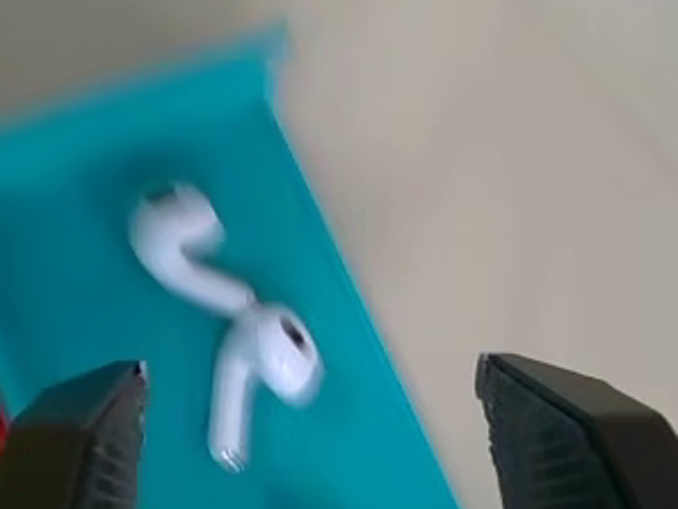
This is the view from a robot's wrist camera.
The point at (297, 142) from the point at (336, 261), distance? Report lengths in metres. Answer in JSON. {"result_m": 0.037}
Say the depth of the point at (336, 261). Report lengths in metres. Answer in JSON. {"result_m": 0.218}
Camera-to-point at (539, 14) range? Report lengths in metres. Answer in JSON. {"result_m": 0.273}
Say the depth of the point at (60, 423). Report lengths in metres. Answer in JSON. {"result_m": 0.076}
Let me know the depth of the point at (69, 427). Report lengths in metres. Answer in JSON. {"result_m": 0.074}
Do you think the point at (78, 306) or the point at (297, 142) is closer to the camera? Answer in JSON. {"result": "point at (78, 306)"}
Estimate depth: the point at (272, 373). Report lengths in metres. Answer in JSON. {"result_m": 0.200}
